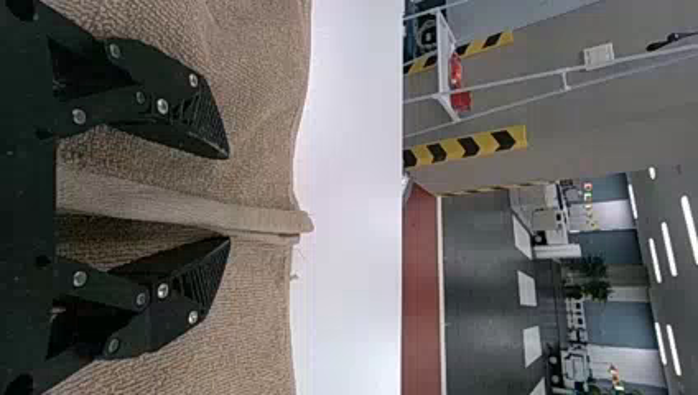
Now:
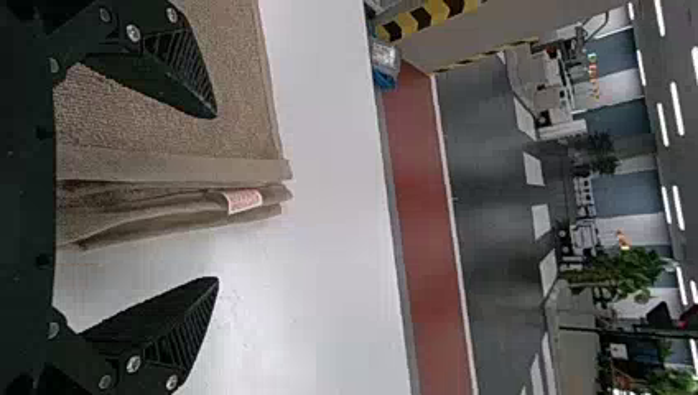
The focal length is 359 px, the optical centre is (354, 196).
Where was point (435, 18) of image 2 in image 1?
[450, 155]
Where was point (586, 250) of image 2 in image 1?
[578, 384]
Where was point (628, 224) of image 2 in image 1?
[620, 357]
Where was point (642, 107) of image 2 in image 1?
[634, 238]
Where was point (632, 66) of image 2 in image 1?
[624, 197]
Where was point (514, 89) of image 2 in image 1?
[513, 208]
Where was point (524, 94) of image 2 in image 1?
[522, 213]
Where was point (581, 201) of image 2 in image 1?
[573, 324]
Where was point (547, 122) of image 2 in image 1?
[543, 241]
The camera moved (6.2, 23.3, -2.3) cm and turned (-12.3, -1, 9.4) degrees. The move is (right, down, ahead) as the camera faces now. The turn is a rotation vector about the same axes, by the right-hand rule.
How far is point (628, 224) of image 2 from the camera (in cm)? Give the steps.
Same point in image 1: (620, 357)
Lens distortion: small
Without the rotation = (620, 357) rotated by (12.3, 1, -9.4) degrees = (630, 230)
Disparity in y = 230 - 224 = 6 px, too small to triangulate
Depth by eye ~ 1123.9 cm
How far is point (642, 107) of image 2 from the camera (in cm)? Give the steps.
Same point in image 1: (634, 238)
Lens distortion: small
Without the rotation = (634, 238) rotated by (12.3, 1, -9.4) degrees = (644, 113)
Disparity in y = 113 - 107 = 6 px, too small to triangulate
Depth by eye ~ 1058.0 cm
